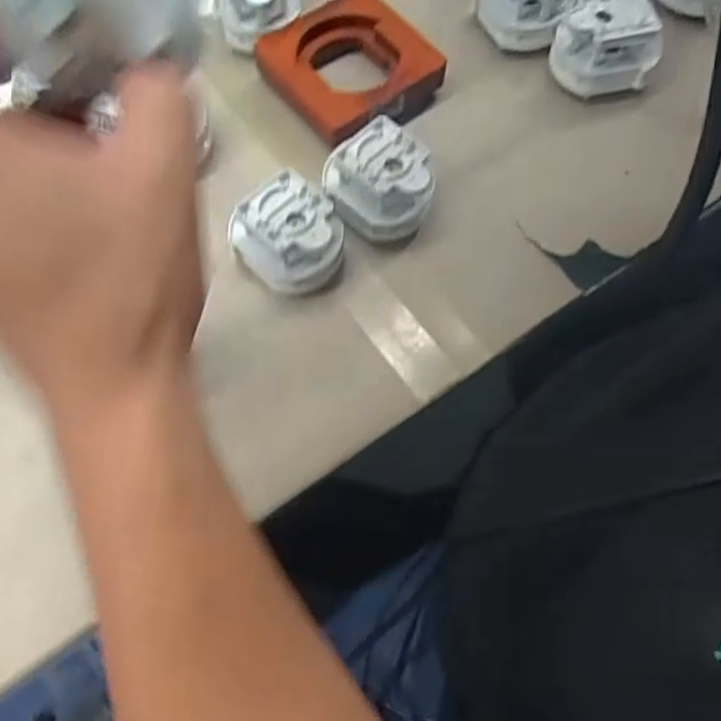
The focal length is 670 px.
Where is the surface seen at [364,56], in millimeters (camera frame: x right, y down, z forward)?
(2, -219, 499)

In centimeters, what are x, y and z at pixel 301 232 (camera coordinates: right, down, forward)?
(-3.5, -7.3, 38.9)

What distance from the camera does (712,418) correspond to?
290mm

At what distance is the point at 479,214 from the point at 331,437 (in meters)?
0.185

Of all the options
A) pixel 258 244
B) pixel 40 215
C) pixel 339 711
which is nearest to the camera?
pixel 40 215

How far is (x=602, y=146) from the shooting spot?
0.475 m

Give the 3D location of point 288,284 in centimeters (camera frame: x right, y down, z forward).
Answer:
(-4.5, -4.6, 40.8)

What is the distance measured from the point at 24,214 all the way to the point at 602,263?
348 mm

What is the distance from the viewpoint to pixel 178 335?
0.646 ft

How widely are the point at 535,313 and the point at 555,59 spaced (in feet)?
0.640

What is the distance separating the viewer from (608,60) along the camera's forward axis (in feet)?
1.543

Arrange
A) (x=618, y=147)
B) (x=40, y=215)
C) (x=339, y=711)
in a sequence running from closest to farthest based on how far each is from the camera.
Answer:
(x=40, y=215) < (x=339, y=711) < (x=618, y=147)

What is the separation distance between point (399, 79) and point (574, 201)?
0.476 ft

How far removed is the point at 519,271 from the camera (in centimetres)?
44.2

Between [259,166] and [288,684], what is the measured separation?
35.2 centimetres

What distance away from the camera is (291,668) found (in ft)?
0.757

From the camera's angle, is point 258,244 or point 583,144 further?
point 583,144

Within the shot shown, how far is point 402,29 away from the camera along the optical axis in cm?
48.2

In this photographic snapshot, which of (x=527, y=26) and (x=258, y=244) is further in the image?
(x=527, y=26)

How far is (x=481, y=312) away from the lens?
424 millimetres

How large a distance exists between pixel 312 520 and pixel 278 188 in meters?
0.239

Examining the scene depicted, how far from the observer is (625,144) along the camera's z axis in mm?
471

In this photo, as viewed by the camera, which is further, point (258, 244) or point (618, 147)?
point (618, 147)
